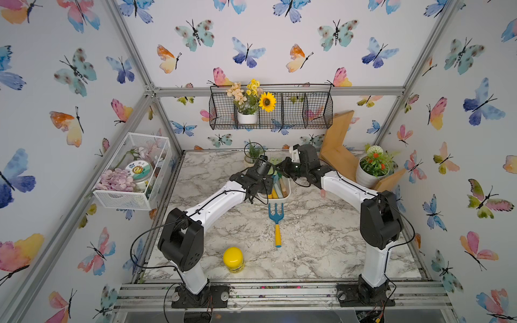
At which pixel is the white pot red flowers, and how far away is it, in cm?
(376, 164), 84.1 cm
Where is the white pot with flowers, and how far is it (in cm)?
(247, 101), 87.5 cm
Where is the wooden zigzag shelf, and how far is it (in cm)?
(344, 160), 108.9 cm
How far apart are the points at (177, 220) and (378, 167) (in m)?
0.785
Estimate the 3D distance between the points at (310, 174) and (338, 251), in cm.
39.3
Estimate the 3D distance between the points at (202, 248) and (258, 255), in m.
0.419
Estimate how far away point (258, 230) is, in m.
0.922
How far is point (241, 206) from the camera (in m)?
0.999
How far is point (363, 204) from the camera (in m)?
0.518
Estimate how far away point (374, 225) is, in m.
0.505
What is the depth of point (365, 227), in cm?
53.5
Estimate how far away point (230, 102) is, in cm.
87.9
